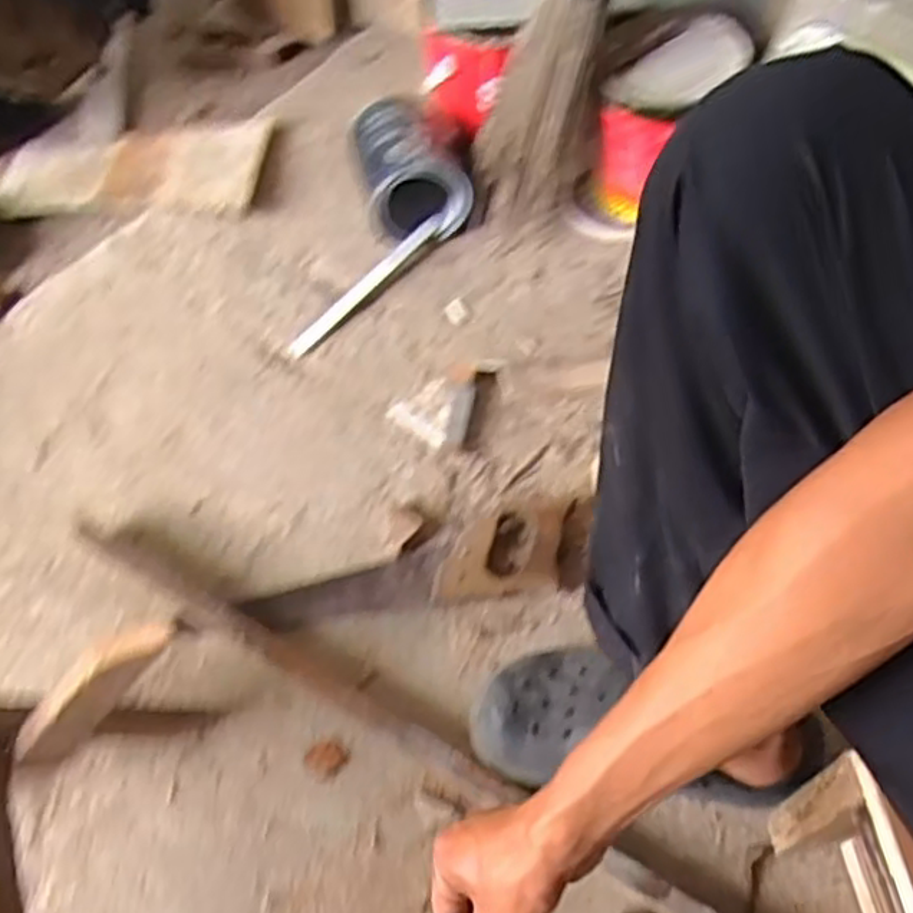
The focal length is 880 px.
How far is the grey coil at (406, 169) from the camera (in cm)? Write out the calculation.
Edge pixels: (404, 95), (443, 238)
Actual size ~ 17.1 cm
Size in pixels = sqrt((443 - 404)**2 + (238 - 95)**2) = 148 px
Distance from the camera = focal length * actual size / size in pixels = 880 * 17.1 / 148 = 101.7 cm
